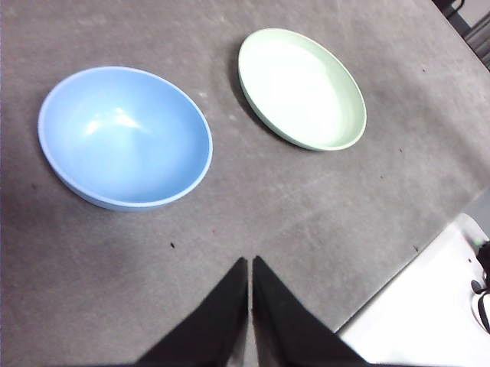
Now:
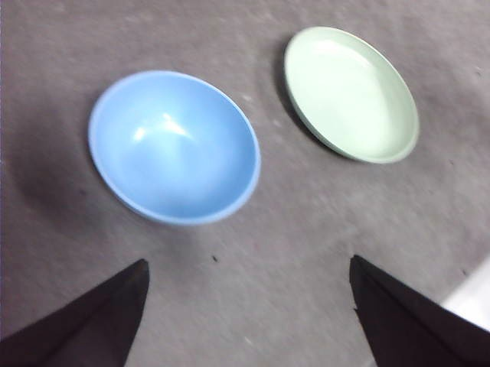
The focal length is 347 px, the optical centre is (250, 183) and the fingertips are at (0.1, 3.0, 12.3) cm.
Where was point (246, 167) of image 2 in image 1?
[199, 155]
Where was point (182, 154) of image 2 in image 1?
[135, 146]
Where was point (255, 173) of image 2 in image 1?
[209, 160]
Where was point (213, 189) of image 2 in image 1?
[168, 178]
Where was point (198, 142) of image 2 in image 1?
[151, 134]
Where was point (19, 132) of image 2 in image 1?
out of view
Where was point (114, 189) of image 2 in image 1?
[65, 178]
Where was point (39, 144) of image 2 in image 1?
out of view
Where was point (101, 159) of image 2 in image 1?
[51, 151]
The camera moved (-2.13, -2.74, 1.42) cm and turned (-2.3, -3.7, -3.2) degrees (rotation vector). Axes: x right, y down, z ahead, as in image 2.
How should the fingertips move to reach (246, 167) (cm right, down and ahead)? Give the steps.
In image 1: (199, 155)
Lens distortion: small
Corrected for the turn = (199, 155) rotated by (2.3, 3.7, 3.2) degrees = (224, 139)
Parallax in y = 139 − 167 = -28 px
Pixels from centre = 139 − 183 = -44 px
Depth = (focal length × move down − pixels from centre × move ahead) ÷ parallax = (347 × (-2.74) − (-44) × 1.42) ÷ (-28) = (-950.78 − (-62.48)) ÷ (-28) = -888.3 ÷ (-28) = 31.7 cm
Right of the camera = (x − centre x) × depth ÷ focal length = (246 − 250) × 31.7 ÷ 347 = -0.4 cm
Down from the camera = (y − centre y) × depth ÷ focal length = (167 − 183) × 31.7 ÷ 347 = -1.5 cm
Offset = (right, down, depth) − fingertips = (-0.4, -1.5, 31.7) − (0.1, 3.0, 12.3) = (-0.5, -4.5, 19.4) cm
If I closed now, would that point be between the fingertips? no
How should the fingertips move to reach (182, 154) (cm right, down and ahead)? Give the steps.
In image 1: (135, 146)
Lens distortion: small
Corrected for the turn = (135, 146) rotated by (2.3, 3.7, 3.2) degrees = (161, 127)
Parallax in y = 127 − 154 = -27 px
Pixels from centre = 127 − 183 = -56 px
Depth = (focal length × move down − pixels from centre × move ahead) ÷ parallax = (347 × (-2.74) − (-56) × 1.42) ÷ (-27) = (-950.78 − (-79.52)) ÷ (-27) = -871.26 ÷ (-27) = 32.3 cm
Right of the camera = (x − centre x) × depth ÷ focal length = (182 − 250) × 32.3 ÷ 347 = -6.3 cm
Down from the camera = (y − centre y) × depth ÷ focal length = (154 − 183) × 32.3 ÷ 347 = -2.7 cm
Offset = (right, down, depth) − fingertips = (-6.3, -2.7, 32.3) − (0.1, 3.0, 12.3) = (-6.4, -5.7, 20.0) cm
If I closed now, would that point be between the fingertips? no
